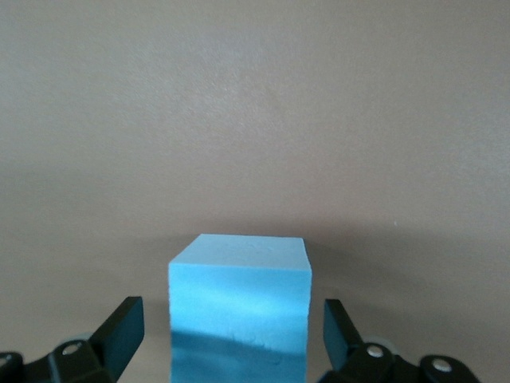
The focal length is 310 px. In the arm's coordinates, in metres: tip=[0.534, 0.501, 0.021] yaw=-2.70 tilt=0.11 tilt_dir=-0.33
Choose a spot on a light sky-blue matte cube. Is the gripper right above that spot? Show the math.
Light sky-blue matte cube: pixel (239, 307)
Spot straight below the gripper: (236, 305)
Gap right in the image ≈ 0.006 m
Gap up in the image ≈ 0.014 m
Image right, in the arm's axes = (cos(yaw), sin(yaw)) = (cos(-2.70), sin(-2.70)) = (-0.904, -0.427)
Image up, in the arm's axes = (-sin(yaw), cos(yaw)) = (0.427, -0.904)
Move = gap right * image right + gap up * image up = 0.006 * (-0.904, -0.427) + 0.014 * (0.427, -0.904) = (0.001, -0.015) m
Target = tip + move = (0.534, 0.501) + (0.001, -0.015) = (0.535, 0.486) m
Length of the move = sqrt(0.001^2 + (-0.015)^2) = 0.015 m
Lined up (within 0.02 m)? 0.015 < 0.02, so yes
